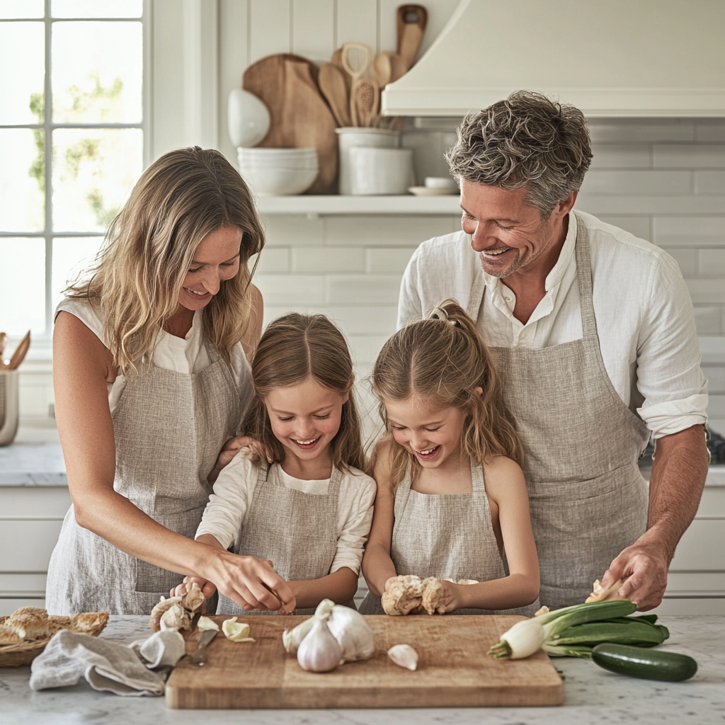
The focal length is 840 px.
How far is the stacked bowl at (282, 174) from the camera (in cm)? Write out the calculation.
Opposite edges: (240, 171), (318, 171)
Actual span parallel to the image plane ~ 25.9 cm
Span in the image = 318 - 240 = 78 px
Depth = focal length * actual span / span in the image = 840 * 25.9 / 78 = 278.9 cm
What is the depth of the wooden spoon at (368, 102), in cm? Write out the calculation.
Opposite edges: (368, 77), (365, 126)
Actual span parallel to the image plane ~ 16.8 cm
Span in the image = sqrt((368 - 365)**2 + (126 - 77)**2) = 49 px
Depth = focal length * actual span / span in the image = 840 * 16.8 / 49 = 288.0 cm
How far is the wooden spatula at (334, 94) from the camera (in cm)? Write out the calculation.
Opposite edges: (330, 62), (340, 126)
Actual span parallel to the image plane ~ 22.3 cm
Span in the image = sqrt((340 - 330)**2 + (126 - 62)**2) = 65 px
Depth = focal length * actual span / span in the image = 840 * 22.3 / 65 = 288.2 cm
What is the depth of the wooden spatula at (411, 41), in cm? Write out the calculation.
Opposite edges: (409, 4), (409, 69)
Actual span parallel to the image plane ~ 22.3 cm
Span in the image = 69 - 4 = 65 px
Depth = focal length * actual span / span in the image = 840 * 22.3 / 65 = 288.2 cm
